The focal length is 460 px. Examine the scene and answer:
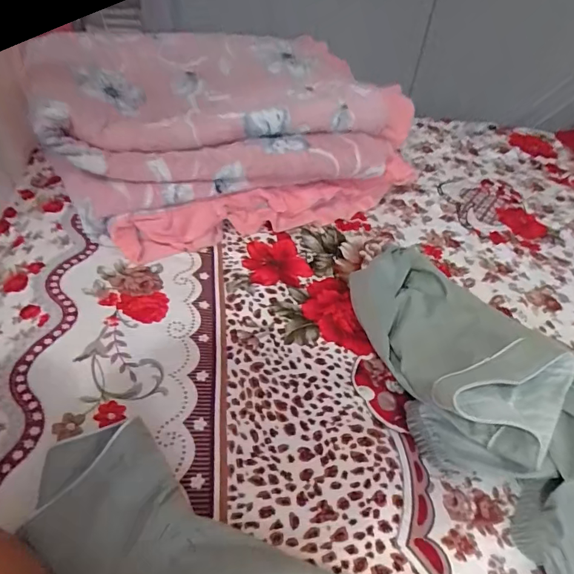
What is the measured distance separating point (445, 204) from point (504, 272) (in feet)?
0.53

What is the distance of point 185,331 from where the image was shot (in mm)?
451

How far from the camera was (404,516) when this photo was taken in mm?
343

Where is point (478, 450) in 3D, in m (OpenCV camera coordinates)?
(0.148, 0.127, 0.356)

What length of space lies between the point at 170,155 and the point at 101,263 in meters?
0.14

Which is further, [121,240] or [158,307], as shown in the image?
[121,240]

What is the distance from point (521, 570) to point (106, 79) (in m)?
0.63

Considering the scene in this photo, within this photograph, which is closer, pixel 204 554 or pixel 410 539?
pixel 204 554

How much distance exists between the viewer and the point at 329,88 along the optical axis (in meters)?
0.60

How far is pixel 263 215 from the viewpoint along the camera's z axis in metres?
0.59

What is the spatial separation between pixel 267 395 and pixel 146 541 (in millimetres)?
151

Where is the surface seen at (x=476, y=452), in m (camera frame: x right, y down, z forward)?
(0.147, 0.128, 0.356)

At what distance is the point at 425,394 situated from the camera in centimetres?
37.8

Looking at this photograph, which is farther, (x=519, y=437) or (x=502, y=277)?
(x=502, y=277)

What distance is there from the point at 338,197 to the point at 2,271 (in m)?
0.41

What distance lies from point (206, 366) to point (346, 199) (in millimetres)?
325

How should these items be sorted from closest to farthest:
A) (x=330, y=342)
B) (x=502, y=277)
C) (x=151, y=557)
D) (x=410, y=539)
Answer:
(x=151, y=557) → (x=410, y=539) → (x=330, y=342) → (x=502, y=277)

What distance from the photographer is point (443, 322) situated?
1.526 ft

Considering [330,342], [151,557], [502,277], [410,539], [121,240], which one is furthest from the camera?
[502,277]

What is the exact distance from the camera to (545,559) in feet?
1.01

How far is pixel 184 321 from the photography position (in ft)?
1.51

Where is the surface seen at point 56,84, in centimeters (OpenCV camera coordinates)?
(-25.4, -22.3, 50.5)

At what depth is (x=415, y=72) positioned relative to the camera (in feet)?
3.73
